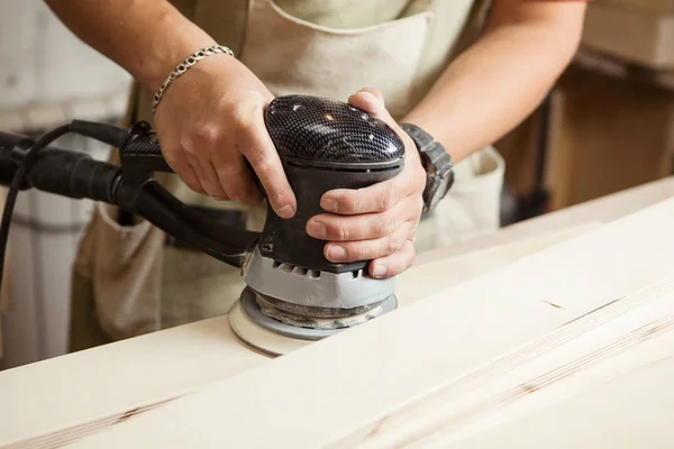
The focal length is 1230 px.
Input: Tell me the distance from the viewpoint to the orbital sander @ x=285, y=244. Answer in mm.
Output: 1029
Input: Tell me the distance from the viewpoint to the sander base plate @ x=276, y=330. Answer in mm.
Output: 1053
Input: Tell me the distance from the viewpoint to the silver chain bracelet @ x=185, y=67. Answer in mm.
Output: 1104
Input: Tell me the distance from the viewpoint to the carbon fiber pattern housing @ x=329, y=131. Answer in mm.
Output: 977
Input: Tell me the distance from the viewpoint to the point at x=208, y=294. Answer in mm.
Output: 1306
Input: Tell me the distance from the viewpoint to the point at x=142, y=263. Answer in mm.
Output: 1323
